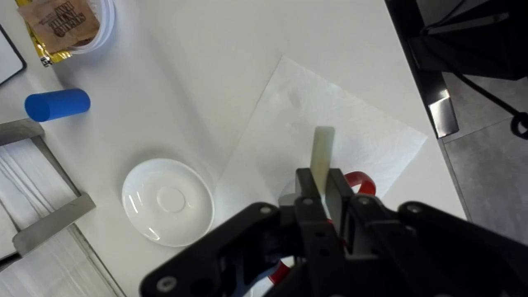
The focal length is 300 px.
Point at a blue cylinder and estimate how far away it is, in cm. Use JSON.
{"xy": [57, 104], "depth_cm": 32.4}
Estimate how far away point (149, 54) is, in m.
0.343
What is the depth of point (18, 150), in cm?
36.1
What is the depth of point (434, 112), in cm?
105.2
